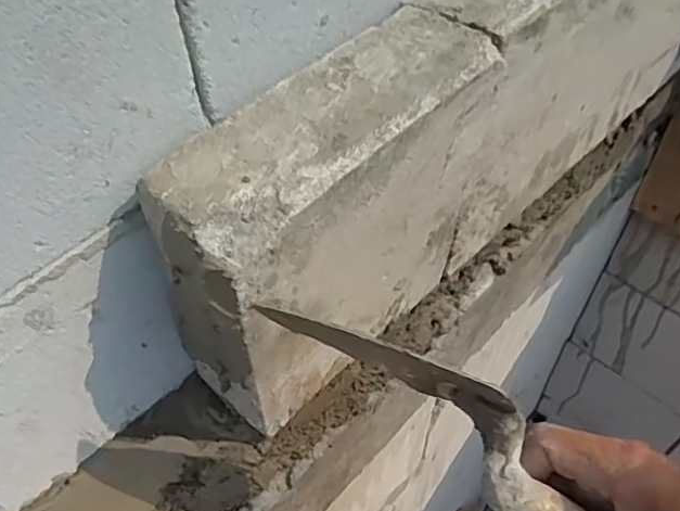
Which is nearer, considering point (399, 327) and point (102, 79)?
point (102, 79)

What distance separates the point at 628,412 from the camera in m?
1.162

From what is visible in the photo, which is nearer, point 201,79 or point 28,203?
point 28,203

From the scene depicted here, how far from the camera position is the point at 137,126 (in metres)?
0.312

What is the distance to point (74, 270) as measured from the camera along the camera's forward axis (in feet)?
1.058

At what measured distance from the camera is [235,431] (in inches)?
16.88

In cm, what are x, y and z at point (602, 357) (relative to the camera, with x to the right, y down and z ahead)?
(47.7, 18.9, 113.4)

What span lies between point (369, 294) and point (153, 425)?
0.182m

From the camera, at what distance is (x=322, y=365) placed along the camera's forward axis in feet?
1.415

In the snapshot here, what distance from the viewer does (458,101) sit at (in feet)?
1.193

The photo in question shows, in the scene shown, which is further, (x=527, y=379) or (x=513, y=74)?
(x=527, y=379)

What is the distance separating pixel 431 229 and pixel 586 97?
0.202 meters

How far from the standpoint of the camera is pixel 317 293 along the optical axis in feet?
1.170

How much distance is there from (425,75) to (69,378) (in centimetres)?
27.2

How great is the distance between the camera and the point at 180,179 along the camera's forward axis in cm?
30.3

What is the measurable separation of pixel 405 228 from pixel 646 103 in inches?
16.66

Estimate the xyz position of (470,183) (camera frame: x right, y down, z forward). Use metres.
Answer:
(0.091, -0.049, 0.446)

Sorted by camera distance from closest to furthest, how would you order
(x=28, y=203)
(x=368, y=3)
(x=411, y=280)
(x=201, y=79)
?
(x=28, y=203) < (x=201, y=79) < (x=368, y=3) < (x=411, y=280)

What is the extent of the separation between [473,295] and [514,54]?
231 mm

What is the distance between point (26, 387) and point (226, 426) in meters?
0.142

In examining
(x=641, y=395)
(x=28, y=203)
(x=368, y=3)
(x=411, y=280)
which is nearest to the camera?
(x=28, y=203)

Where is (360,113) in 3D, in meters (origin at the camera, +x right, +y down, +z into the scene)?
(0.010, -0.074, 0.335)

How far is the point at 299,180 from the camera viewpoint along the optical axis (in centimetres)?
30.3
